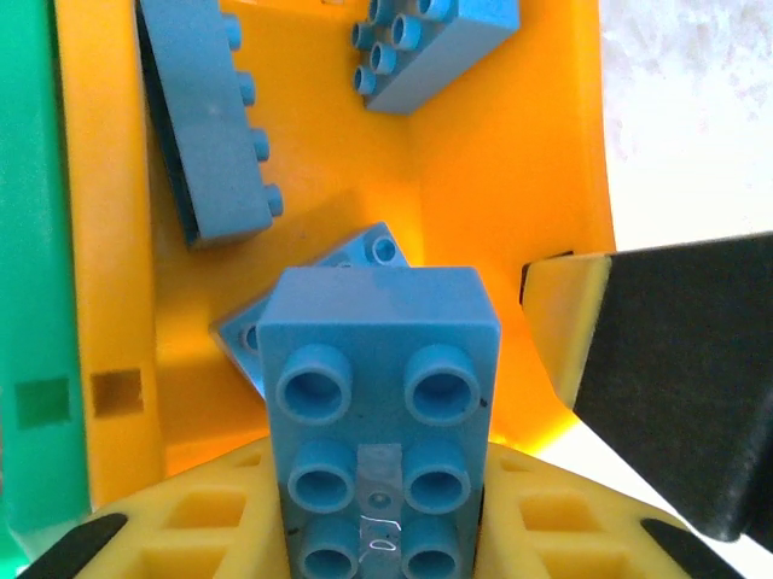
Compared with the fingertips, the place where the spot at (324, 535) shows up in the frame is lower.
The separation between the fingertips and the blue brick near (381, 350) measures 4.2 centimeters.
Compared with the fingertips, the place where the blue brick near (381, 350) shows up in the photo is higher.
